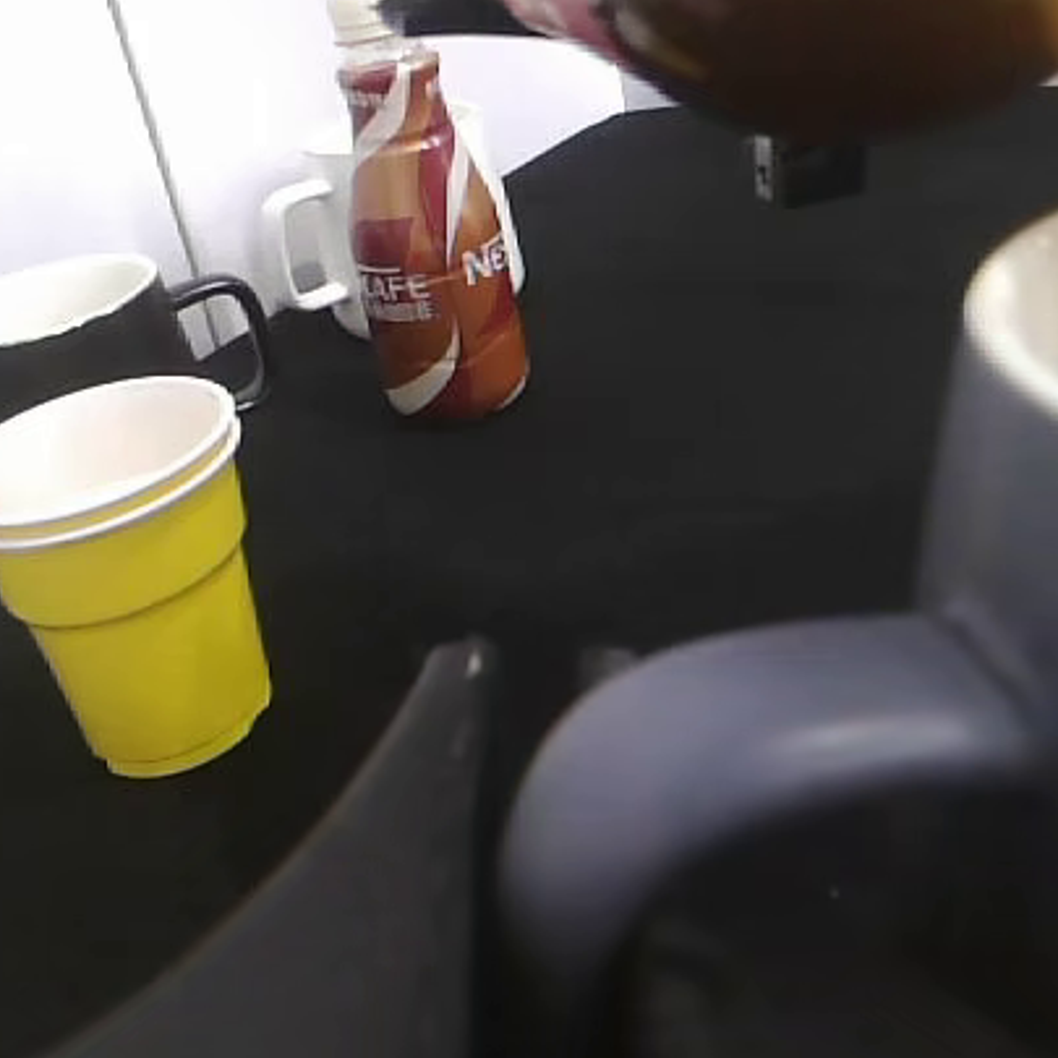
the yellow cup grip opening (centimeters) = 5.8
distance between the Nescafe bottle near x=429, y=254 and the black mug near x=61, y=333 (centimeters) = 12.8
approx. length of the yellow cup (centimeters) = 10.1
the yellow cup depth from viewpoint (centimeters) = 29.7
